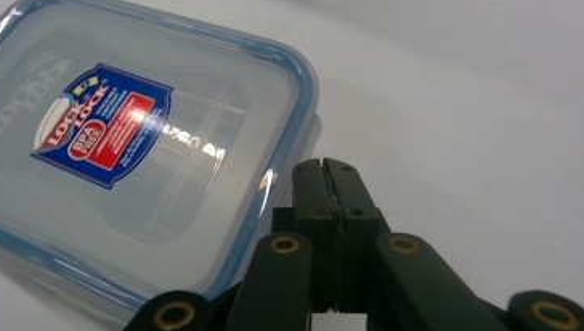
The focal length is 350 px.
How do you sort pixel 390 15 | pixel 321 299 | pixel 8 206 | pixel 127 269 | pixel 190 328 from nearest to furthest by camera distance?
pixel 190 328, pixel 321 299, pixel 127 269, pixel 8 206, pixel 390 15

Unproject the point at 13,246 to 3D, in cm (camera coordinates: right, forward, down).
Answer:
(-11.8, 14.7, 3.5)

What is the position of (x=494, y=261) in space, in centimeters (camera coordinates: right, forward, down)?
(7.9, 13.5, 3.7)

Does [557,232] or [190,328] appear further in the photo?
[557,232]

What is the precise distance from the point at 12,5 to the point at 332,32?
0.596 ft

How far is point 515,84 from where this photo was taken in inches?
6.50

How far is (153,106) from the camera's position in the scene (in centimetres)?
16.8

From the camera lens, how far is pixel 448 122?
0.522ft

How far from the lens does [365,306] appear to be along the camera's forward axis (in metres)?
0.078

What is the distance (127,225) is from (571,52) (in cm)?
22.1

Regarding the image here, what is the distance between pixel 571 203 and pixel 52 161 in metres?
0.228

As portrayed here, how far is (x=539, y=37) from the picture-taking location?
0.174 m

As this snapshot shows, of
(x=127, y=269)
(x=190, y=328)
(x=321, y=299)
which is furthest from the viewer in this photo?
(x=127, y=269)

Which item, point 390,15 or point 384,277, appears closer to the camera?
point 384,277

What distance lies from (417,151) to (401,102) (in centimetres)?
2.6

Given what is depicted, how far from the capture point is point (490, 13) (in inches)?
7.15

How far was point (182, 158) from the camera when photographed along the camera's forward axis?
158 mm

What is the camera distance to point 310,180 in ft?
0.320

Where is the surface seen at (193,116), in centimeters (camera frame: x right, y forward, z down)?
(-4.7, 16.5, -2.3)

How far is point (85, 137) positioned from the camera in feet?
0.539

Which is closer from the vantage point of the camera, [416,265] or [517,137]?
[416,265]

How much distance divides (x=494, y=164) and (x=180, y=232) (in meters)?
0.136
